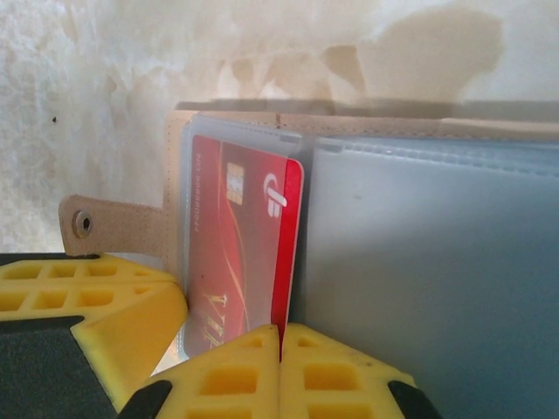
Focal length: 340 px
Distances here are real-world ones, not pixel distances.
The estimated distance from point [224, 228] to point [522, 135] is 8 centimeters.
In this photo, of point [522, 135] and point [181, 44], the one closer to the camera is point [522, 135].
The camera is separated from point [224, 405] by 6 centimeters.
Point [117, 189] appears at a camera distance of 18 centimeters.
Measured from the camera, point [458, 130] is 7 centimeters away.
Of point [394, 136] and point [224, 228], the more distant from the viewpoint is point [224, 228].
